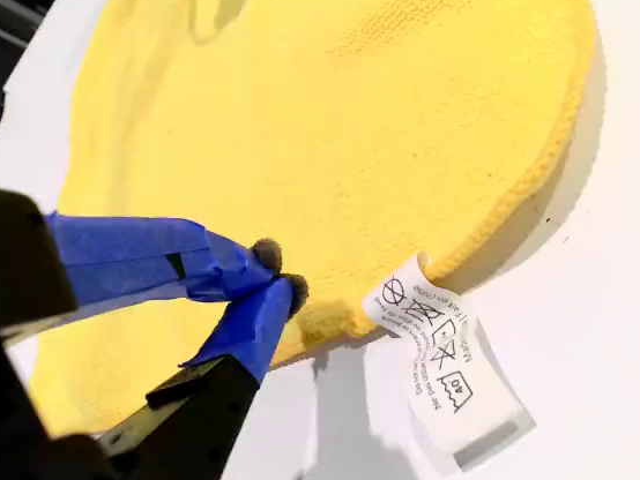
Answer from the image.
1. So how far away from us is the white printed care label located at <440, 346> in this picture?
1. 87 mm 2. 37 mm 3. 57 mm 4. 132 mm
4. 132 mm
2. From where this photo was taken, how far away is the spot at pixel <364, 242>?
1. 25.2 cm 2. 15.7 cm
2. 15.7 cm
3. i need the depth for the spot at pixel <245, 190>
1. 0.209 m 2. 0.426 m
1. 0.209 m
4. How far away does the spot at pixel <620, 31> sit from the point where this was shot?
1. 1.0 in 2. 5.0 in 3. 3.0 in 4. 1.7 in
2. 5.0 in
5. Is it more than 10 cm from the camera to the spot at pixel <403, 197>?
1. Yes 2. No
1. Yes
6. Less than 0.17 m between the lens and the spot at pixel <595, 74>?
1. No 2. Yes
2. Yes
